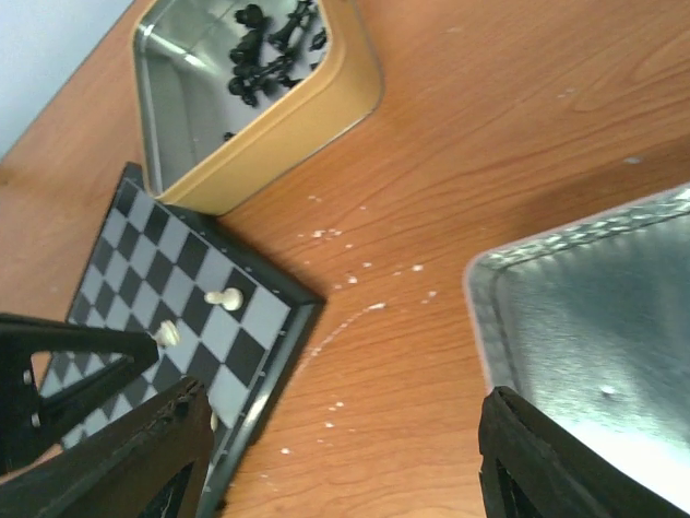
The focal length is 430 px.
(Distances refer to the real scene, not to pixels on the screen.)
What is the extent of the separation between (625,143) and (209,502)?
330mm

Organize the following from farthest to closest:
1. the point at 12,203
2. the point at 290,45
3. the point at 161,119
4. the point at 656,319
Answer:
the point at 12,203
the point at 161,119
the point at 290,45
the point at 656,319

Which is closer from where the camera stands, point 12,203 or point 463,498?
point 463,498

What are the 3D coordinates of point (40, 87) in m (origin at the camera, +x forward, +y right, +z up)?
(0.621, -0.450, 0.253)

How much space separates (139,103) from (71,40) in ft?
1.114

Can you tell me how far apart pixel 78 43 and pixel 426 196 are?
0.580 meters

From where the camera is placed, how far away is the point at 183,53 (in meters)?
0.400

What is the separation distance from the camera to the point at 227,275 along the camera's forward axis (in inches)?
12.35

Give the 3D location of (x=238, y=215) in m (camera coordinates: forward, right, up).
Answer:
(0.340, -0.085, 0.034)

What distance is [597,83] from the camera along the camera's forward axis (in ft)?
0.678

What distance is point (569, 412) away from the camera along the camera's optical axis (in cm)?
19.4

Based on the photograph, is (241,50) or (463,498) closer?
(463,498)

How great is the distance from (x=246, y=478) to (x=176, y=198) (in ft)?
0.673

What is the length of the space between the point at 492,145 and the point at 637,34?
8.0cm

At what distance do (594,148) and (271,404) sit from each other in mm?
241

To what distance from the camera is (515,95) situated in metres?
0.229

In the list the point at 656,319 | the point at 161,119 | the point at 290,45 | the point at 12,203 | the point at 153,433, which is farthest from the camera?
the point at 12,203

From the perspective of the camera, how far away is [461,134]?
24.3 cm

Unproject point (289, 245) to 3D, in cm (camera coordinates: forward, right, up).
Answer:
(30.6, -3.9, 1.0)

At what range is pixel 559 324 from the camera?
0.201 m

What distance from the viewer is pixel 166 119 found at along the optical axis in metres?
0.365

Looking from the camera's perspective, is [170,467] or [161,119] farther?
[161,119]

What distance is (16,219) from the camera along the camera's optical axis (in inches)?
24.14
